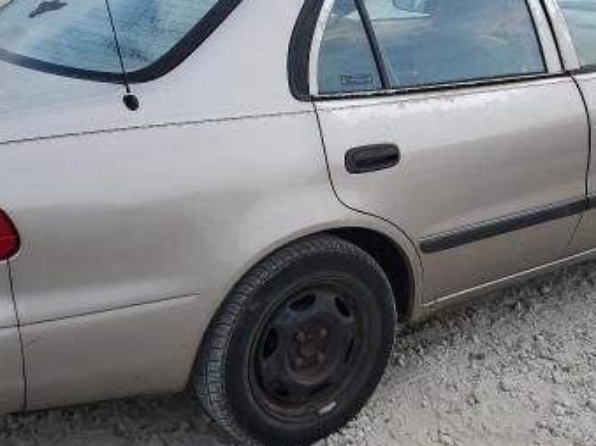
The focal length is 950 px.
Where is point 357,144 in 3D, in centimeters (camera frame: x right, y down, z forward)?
(18, -23, 277)

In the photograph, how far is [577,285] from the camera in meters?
4.09

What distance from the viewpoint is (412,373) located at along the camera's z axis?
11.2 feet

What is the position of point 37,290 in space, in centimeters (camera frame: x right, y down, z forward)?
(-63, 16, 234)

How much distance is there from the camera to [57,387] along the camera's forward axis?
2473mm

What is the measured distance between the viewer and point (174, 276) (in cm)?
250

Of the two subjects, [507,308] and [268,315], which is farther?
[507,308]

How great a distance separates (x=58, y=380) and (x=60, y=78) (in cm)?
83

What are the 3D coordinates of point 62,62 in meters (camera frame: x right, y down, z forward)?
(-0.69, -0.47, 2.79)

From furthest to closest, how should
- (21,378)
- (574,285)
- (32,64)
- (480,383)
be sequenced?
1. (574,285)
2. (480,383)
3. (32,64)
4. (21,378)

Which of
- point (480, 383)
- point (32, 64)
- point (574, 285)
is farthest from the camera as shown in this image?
point (574, 285)

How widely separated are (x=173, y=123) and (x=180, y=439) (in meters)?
1.07

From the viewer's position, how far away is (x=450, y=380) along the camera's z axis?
132 inches

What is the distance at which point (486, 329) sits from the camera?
3712mm

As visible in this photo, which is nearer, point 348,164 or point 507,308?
point 348,164

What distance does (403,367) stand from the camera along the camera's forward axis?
3437 millimetres

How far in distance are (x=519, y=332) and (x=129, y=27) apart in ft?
6.22

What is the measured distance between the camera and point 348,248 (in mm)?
2808

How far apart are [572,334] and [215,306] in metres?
1.70

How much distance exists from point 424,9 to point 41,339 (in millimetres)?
1702

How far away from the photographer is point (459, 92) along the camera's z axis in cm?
304

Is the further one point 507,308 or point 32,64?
point 507,308

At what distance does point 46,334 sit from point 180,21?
0.98 m
